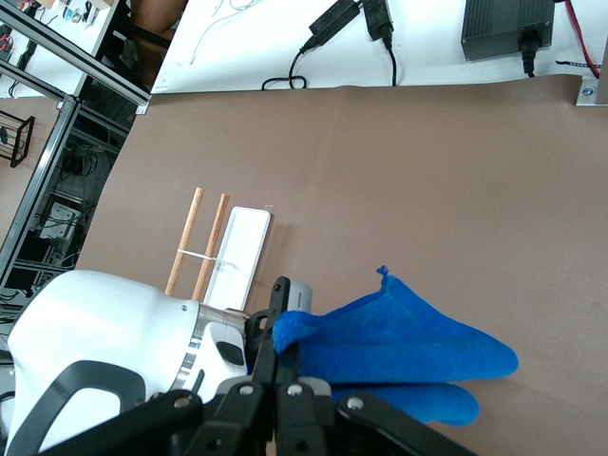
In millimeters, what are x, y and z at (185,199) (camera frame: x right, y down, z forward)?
(-301, -74, 916)

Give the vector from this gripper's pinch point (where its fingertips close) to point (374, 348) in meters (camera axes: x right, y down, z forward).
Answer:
(0.043, -0.005, 0.007)

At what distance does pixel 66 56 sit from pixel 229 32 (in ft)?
1.454

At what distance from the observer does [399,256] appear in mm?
582

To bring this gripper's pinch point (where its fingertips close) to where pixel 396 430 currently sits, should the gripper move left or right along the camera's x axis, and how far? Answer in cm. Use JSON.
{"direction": "right", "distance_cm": 3.5}

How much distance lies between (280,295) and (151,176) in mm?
940

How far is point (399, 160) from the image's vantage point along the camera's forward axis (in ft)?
2.070

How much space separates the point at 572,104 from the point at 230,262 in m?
0.629

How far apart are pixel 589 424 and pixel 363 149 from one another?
0.500m

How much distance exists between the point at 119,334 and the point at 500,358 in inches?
8.99

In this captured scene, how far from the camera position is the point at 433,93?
0.633 metres

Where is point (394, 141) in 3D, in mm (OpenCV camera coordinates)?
(155, -156, 647)

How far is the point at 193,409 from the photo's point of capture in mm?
107

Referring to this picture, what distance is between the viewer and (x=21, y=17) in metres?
0.877

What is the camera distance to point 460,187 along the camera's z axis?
1.844 feet

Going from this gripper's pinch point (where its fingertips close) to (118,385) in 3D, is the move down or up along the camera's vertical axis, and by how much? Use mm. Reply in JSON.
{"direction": "down", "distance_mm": 35}

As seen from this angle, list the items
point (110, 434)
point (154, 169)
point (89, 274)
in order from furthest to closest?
point (154, 169) → point (89, 274) → point (110, 434)

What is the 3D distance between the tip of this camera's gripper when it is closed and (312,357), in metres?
0.014

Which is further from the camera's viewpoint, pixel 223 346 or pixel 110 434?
pixel 223 346

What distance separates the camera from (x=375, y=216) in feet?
2.051

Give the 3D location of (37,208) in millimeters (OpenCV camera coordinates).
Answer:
(-1121, -87, 1517)

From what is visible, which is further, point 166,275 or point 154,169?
point 154,169

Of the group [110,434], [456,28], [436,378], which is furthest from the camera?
[456,28]

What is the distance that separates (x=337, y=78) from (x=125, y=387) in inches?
27.64

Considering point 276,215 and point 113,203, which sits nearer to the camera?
point 276,215

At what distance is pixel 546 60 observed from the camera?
1.801ft

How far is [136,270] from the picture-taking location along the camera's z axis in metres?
0.942
